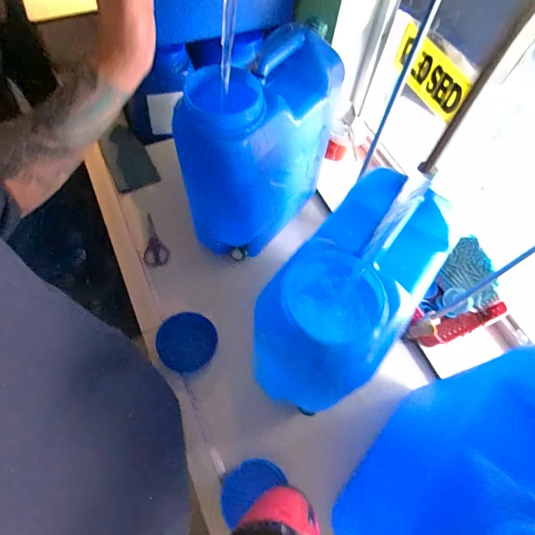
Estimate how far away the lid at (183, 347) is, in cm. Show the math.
Edge pixels: (154, 343), (218, 343)
Actual size ≈ 13.0 cm
Size in the image = 218 − 154 = 64 px
Focal length ≈ 370 px
Distance = focal length × actual size / size in the image = 370 × 13.0 / 64 = 75.2 cm
